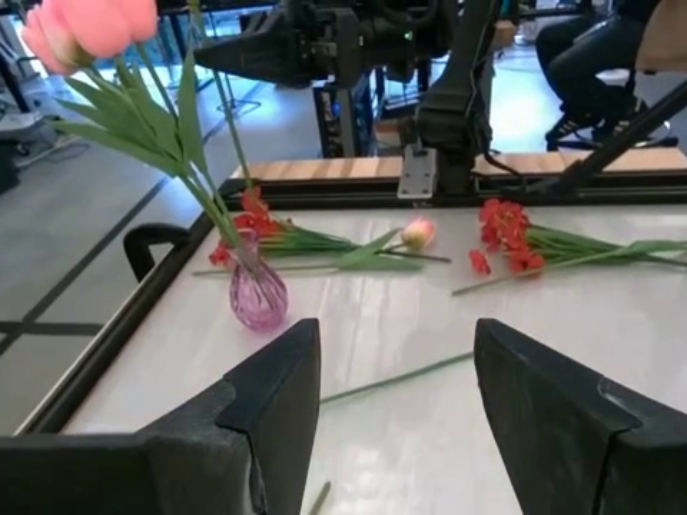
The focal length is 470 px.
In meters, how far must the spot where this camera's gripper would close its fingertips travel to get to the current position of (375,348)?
0.36

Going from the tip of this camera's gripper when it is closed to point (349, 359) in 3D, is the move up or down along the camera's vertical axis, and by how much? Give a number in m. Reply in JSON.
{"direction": "down", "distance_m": 0.080}

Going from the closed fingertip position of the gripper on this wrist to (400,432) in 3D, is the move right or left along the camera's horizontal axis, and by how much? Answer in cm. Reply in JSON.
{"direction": "right", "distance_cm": 3.4}

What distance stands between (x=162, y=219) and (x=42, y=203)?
3.014ft

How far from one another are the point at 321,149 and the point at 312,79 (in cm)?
236.6

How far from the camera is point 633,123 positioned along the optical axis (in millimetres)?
561

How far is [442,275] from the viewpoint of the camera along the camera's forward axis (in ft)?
1.76

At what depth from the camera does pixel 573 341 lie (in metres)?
0.43

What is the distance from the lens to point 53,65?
309mm

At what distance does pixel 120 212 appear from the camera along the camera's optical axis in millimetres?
2564

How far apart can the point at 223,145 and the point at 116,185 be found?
728 mm

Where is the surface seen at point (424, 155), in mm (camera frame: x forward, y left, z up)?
(771, -135, 170)

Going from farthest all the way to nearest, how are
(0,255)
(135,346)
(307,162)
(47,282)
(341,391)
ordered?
(0,255) > (47,282) > (307,162) > (135,346) > (341,391)

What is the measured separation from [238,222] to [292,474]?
0.56 m

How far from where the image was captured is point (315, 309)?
0.52 metres

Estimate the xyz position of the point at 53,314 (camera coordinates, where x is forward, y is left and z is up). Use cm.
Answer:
(190.3, 118.0, -23.1)

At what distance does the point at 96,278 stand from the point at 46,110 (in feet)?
7.90

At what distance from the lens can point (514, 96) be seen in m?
3.13

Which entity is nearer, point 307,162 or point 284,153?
point 307,162

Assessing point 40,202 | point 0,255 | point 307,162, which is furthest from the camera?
point 40,202

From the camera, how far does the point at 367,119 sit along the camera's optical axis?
237.7cm

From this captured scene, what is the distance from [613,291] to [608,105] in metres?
2.10

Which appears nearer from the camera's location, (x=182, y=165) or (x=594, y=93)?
(x=182, y=165)

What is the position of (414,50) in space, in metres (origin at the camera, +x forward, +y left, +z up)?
(0.453, -0.070, 0.203)

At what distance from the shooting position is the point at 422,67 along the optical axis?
479 mm

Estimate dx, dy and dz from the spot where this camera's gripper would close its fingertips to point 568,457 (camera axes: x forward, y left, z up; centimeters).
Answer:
(-4.3, -2.0, -0.9)

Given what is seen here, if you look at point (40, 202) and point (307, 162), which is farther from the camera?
point (40, 202)
